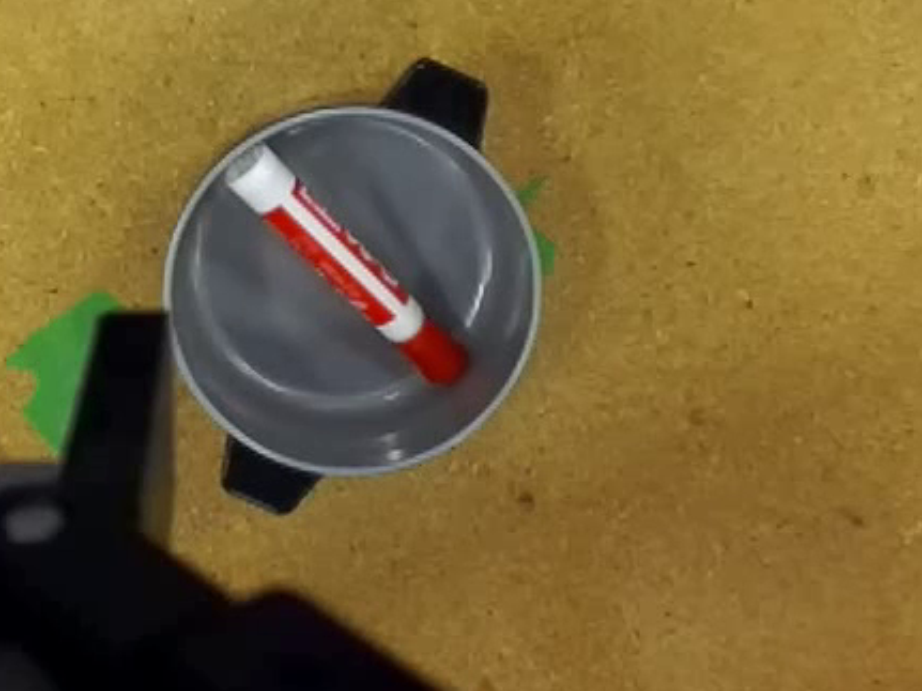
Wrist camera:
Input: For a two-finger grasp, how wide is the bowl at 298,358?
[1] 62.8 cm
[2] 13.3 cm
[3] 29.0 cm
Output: [2] 13.3 cm
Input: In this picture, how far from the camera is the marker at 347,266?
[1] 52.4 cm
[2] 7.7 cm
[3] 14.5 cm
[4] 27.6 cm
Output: [1] 52.4 cm
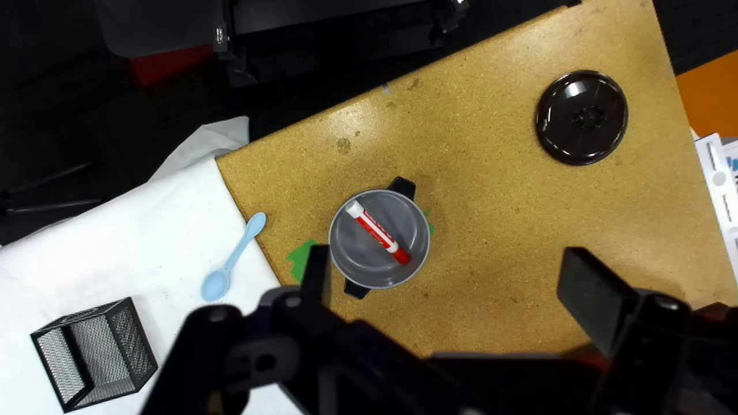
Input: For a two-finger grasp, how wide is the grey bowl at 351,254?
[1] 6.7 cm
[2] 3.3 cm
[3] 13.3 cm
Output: [3] 13.3 cm
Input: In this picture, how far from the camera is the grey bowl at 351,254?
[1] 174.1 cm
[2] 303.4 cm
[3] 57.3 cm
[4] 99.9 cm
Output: [3] 57.3 cm
